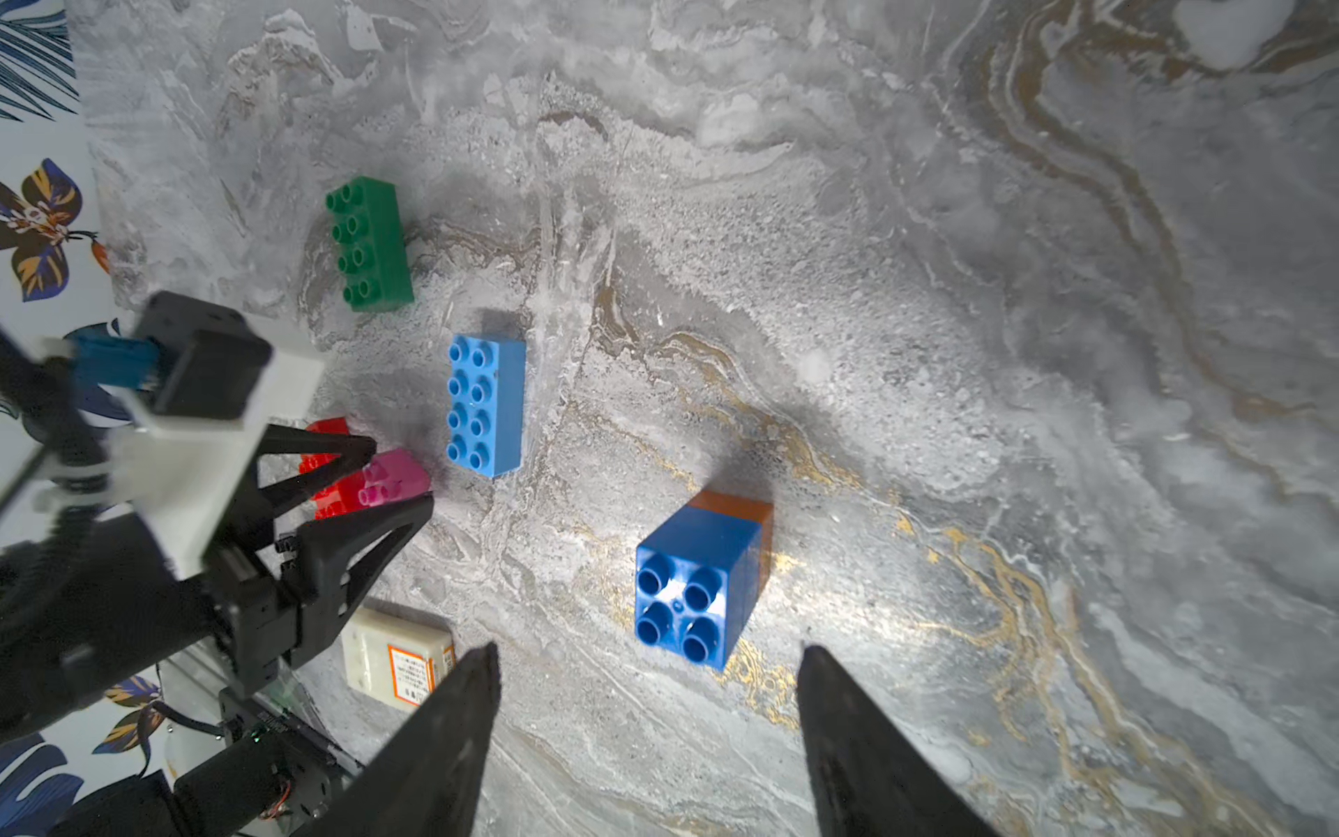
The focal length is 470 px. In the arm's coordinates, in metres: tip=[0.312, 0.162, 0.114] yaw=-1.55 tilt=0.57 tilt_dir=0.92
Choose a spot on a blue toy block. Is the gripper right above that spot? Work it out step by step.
Blue toy block: pixel (699, 559)
Going straight down, the gripper lands at: (732, 568)
Offset right in the picture ≈ -0.010 m
Offset up in the picture ≈ 0.002 m
Picture right, in the arm's axes = (cos(yaw), sin(yaw)) = (cos(-1.55), sin(-1.55)) = (0.021, -1.000)
Picture up, in the arm's axes = (-sin(yaw), cos(yaw)) = (1.000, 0.021)
Move = offset right * picture right + offset up * picture up = -0.010 * (0.021, -1.000) + 0.002 * (1.000, 0.021) = (0.002, 0.010) m
Goal = tip + move = (0.312, 0.162) + (0.002, 0.010) = (0.314, 0.172) m
Distance to move = sqrt(0.002^2 + 0.010^2) = 0.010 m
Lined up (within 0.02 m)? 0.010 < 0.02, so yes
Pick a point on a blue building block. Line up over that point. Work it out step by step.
Blue building block: pixel (485, 385)
Going straight down, the gripper lands at: (732, 568)
Offset right in the picture ≈ -0.134 m
Offset up in the picture ≈ 0.046 m
Picture right, in the arm's axes = (cos(yaw), sin(yaw)) = (cos(-1.55), sin(-1.55)) = (0.021, -1.000)
Picture up, in the arm's axes = (-sin(yaw), cos(yaw)) = (1.000, 0.021)
Move = offset right * picture right + offset up * picture up = -0.134 * (0.021, -1.000) + 0.046 * (1.000, 0.021) = (0.043, 0.135) m
Goal = tip + move = (0.312, 0.162) + (0.043, 0.135) = (0.355, 0.297) m
Distance to move = sqrt(0.043^2 + 0.135^2) = 0.142 m
Lined up to begin with (within 0.02 m)? 0.142 >= 0.02, so no
